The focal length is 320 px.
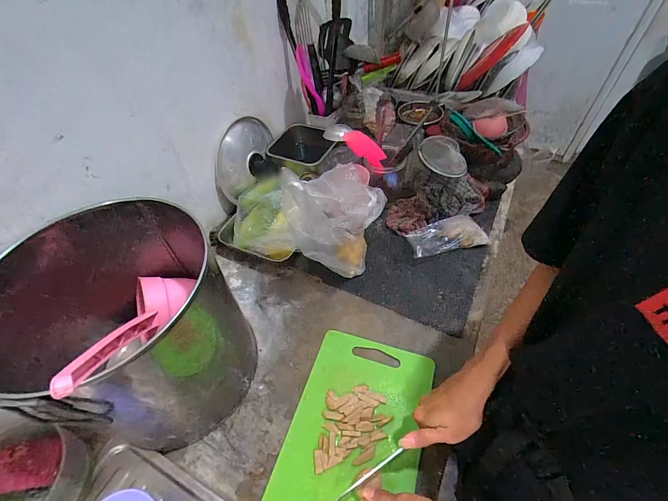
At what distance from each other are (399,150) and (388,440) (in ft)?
1.968

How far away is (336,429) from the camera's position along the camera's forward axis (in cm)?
50.6

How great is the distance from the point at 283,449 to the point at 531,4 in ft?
5.076

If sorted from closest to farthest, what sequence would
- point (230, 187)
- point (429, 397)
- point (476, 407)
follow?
point (476, 407), point (429, 397), point (230, 187)

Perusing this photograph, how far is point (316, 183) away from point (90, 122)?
1.134 feet

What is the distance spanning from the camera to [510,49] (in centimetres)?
93.4

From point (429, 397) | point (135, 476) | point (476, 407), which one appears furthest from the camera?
point (135, 476)

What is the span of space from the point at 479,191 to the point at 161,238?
674 millimetres

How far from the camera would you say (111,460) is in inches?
19.54

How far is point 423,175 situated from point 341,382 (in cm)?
50.9

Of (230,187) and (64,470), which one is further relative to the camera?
(230,187)

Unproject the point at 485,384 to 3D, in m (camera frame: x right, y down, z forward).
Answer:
(0.191, 0.168, 0.405)

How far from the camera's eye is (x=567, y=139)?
192.2cm

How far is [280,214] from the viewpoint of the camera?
2.239 feet

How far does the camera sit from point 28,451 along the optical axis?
471 millimetres

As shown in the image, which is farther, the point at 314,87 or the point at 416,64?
the point at 416,64

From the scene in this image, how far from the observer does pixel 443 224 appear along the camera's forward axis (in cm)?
72.8

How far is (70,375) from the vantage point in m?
0.268

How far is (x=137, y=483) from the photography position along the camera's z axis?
0.483m

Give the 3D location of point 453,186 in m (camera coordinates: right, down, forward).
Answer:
(0.270, -0.145, 0.732)

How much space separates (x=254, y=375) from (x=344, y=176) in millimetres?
390

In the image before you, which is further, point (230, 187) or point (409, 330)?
point (230, 187)

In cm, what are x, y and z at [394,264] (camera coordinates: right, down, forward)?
(12.9, 3.0, 69.0)
